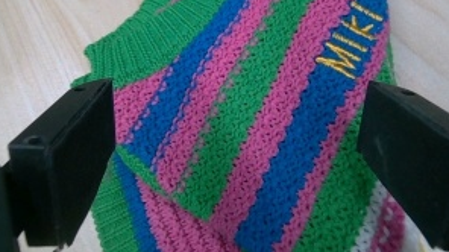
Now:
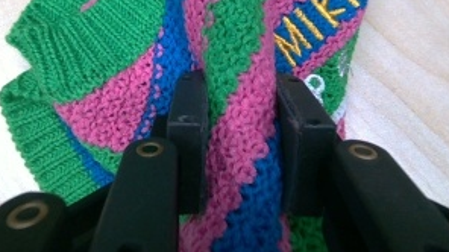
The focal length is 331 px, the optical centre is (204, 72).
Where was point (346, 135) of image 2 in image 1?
hidden
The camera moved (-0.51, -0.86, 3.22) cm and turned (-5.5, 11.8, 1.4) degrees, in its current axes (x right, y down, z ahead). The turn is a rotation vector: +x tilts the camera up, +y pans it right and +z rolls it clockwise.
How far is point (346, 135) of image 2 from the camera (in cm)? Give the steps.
Match in image 1: hidden, so can't triangulate
Estimated depth ≈ 11.1 cm
